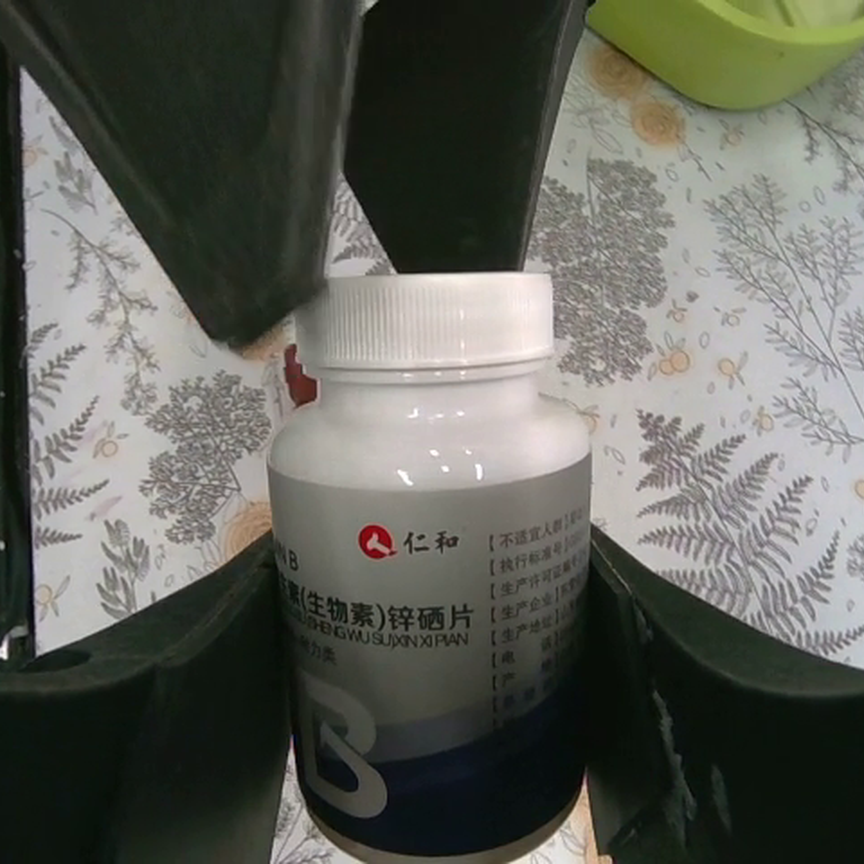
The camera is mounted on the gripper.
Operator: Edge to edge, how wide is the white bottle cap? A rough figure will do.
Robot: 1 cm
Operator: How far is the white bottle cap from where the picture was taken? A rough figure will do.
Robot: 9 cm
